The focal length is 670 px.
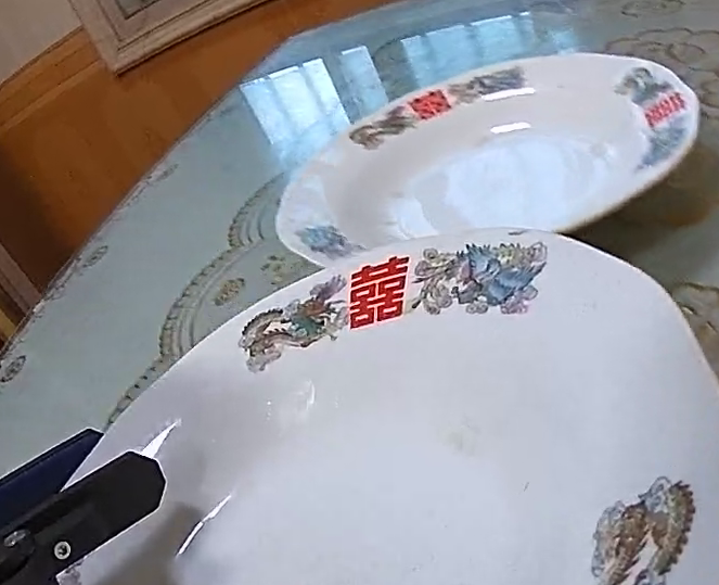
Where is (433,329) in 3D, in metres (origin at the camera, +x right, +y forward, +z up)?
(0.020, 0.178, -0.010)

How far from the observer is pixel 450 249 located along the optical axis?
18.2 centimetres

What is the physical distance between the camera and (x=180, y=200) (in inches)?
21.50

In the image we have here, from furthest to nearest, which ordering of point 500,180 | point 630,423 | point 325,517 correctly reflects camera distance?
point 500,180 → point 325,517 → point 630,423

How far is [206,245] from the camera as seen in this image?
1.450 ft

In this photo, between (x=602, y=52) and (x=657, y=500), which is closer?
(x=657, y=500)

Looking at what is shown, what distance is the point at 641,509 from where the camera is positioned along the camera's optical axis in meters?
0.094

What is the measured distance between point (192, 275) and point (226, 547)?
0.857 ft

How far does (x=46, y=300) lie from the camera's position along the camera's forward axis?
53.5cm

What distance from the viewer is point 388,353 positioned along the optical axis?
0.610 ft

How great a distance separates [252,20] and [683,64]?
1.375 metres

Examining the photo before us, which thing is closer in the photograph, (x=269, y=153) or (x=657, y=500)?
(x=657, y=500)

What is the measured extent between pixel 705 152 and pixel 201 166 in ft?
1.412

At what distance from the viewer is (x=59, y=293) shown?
52.8cm

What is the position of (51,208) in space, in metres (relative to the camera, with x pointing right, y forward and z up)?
(-1.133, 2.271, 0.356)

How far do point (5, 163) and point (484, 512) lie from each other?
8.203 ft

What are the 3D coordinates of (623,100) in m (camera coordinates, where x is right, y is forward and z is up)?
(0.125, 0.307, 0.102)

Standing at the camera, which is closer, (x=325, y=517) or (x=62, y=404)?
(x=325, y=517)

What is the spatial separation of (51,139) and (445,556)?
2250 mm

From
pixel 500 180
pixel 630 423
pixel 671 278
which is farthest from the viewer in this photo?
pixel 500 180

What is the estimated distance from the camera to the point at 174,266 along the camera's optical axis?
0.443 metres

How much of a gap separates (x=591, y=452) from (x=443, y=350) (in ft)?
0.193

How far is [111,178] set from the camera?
2078mm
